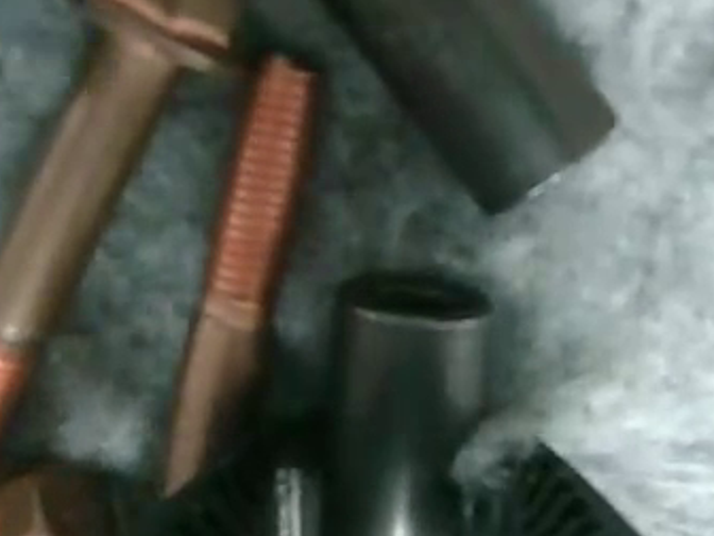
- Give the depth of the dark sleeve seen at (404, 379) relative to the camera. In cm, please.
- The depth is 10.3 centimeters.
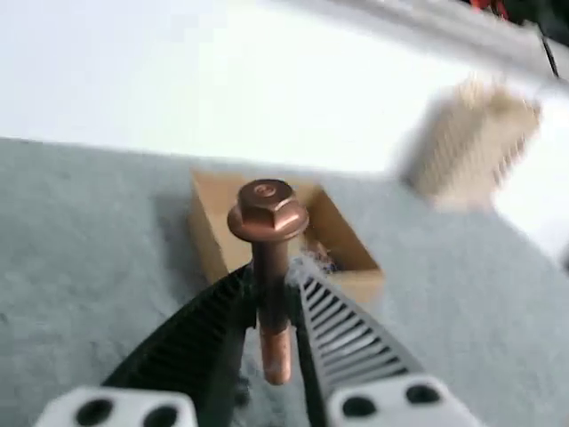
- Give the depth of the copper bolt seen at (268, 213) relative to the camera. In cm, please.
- The depth is 10.3 centimeters.
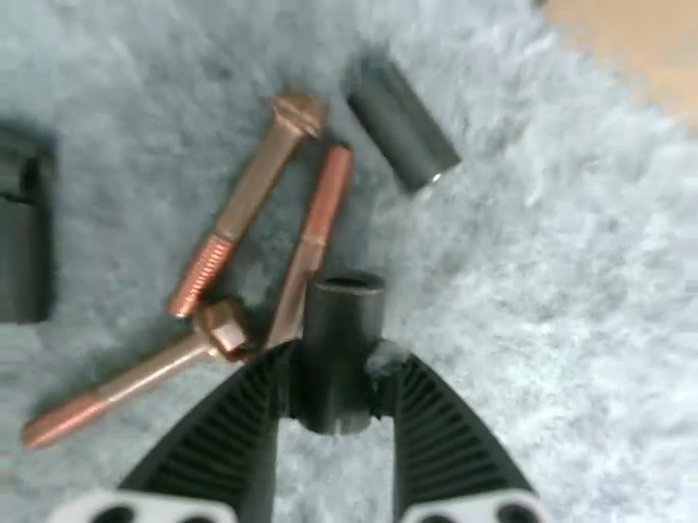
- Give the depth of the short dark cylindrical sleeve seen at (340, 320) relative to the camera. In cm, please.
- The depth is 10.5 centimeters.
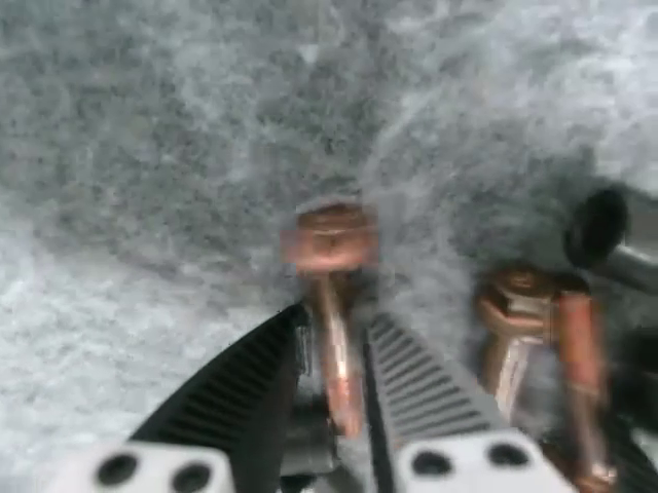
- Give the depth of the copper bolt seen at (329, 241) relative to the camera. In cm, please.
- The depth is 10.9 centimeters.
